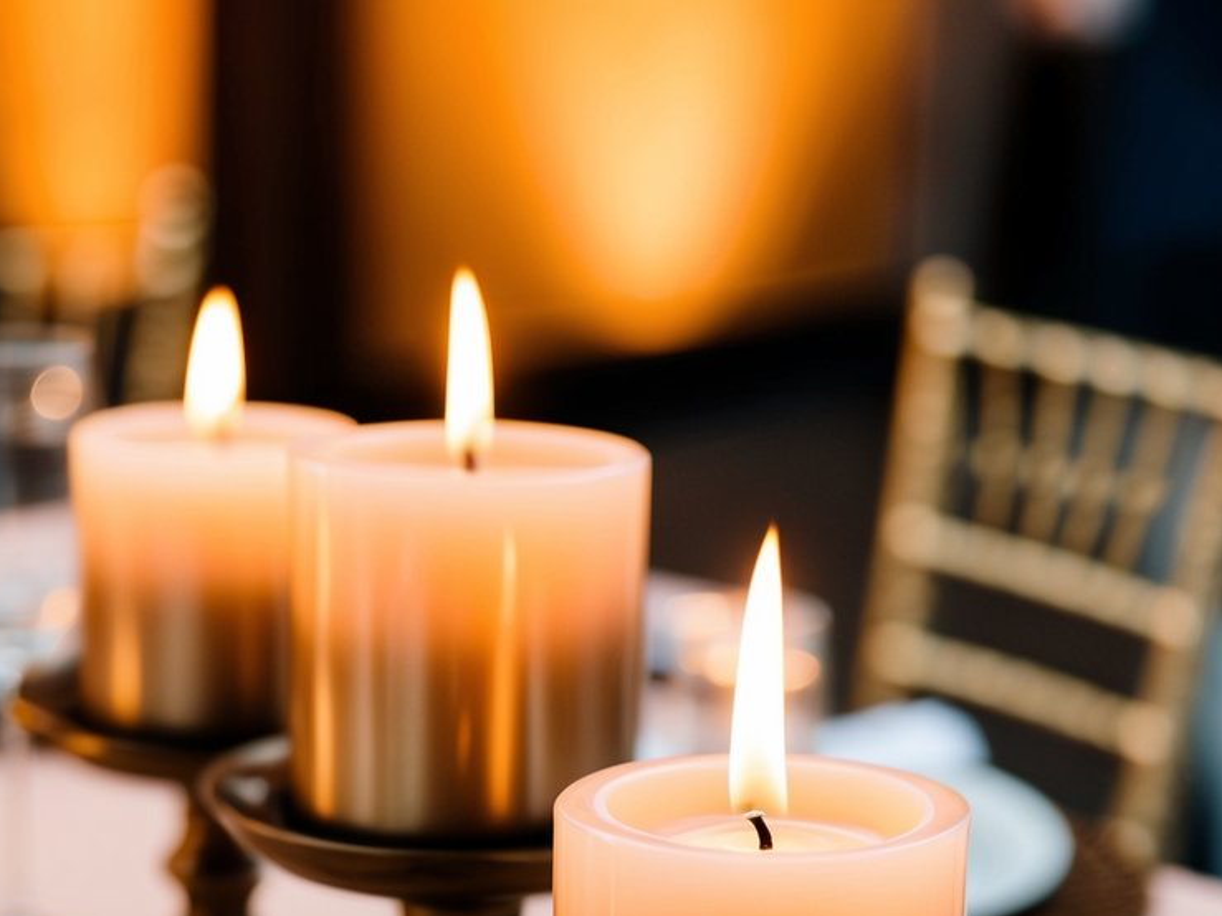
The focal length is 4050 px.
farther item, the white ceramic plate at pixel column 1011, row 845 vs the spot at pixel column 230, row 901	the white ceramic plate at pixel column 1011, row 845
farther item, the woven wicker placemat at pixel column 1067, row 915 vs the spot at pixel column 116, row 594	the woven wicker placemat at pixel column 1067, row 915
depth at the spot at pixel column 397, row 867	89.3cm
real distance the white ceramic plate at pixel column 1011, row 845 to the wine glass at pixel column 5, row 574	33.3cm
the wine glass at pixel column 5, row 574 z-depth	128.8cm
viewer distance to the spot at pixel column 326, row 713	91.0cm
